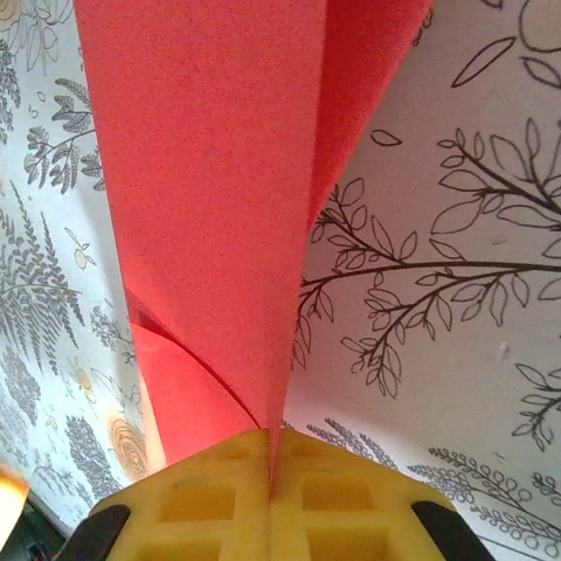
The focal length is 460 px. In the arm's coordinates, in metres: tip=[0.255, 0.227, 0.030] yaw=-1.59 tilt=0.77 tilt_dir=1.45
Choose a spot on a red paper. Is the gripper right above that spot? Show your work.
Red paper: pixel (222, 152)
Where the gripper would land: (328, 409)
Gap right in the picture: about -0.026 m
Gap up in the picture: about 0.058 m
Picture right, in the arm's axes = (cos(yaw), sin(yaw)) = (cos(-1.59), sin(-1.59)) = (-0.019, -1.000)
Picture up, in the arm's axes = (-sin(yaw), cos(yaw)) = (1.000, -0.019)
Move = gap right * picture right + gap up * picture up = -0.026 * (-0.019, -1.000) + 0.058 * (1.000, -0.019) = (0.058, 0.025) m
Goal = tip + move = (0.255, 0.227) + (0.058, 0.025) = (0.313, 0.252) m
Distance to move = sqrt(0.058^2 + 0.025^2) = 0.063 m
Lined up (within 0.02 m)? 0.063 >= 0.02, so no
